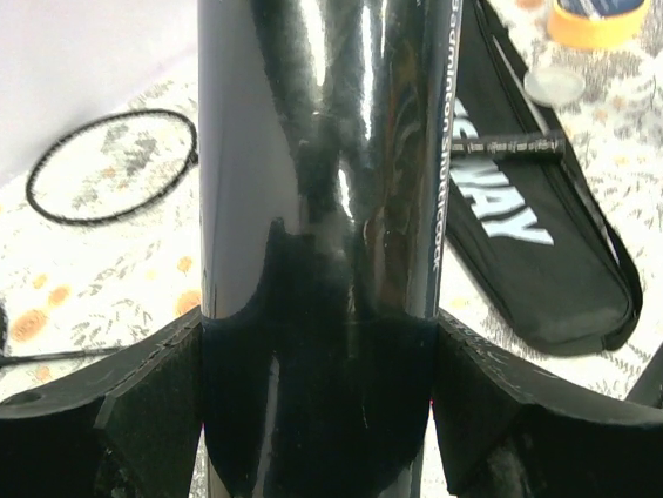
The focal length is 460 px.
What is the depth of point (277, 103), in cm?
9.2
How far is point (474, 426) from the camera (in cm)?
10.2
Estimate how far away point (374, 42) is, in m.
0.090
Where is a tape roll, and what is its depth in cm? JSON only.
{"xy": [597, 13], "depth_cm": 53.4}
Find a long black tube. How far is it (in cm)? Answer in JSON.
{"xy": [329, 66], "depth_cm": 9.0}
